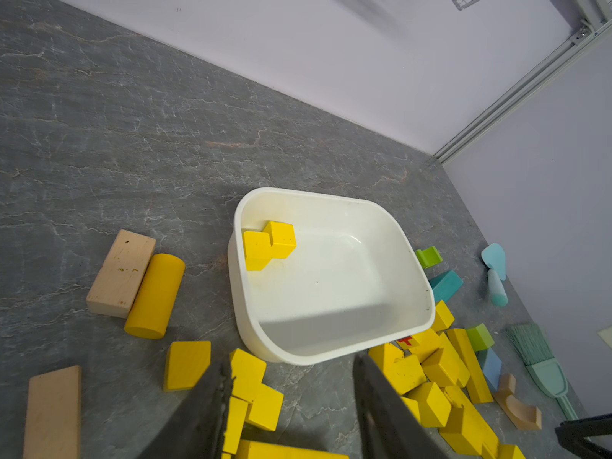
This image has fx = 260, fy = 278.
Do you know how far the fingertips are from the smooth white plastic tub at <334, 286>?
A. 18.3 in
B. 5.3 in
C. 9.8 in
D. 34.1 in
C. 9.8 in
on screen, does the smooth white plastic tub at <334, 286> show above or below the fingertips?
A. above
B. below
A. above
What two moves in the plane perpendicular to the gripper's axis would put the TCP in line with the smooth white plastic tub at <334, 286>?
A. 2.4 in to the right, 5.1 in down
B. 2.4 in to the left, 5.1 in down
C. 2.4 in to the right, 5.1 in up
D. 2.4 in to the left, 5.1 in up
A. 2.4 in to the right, 5.1 in down
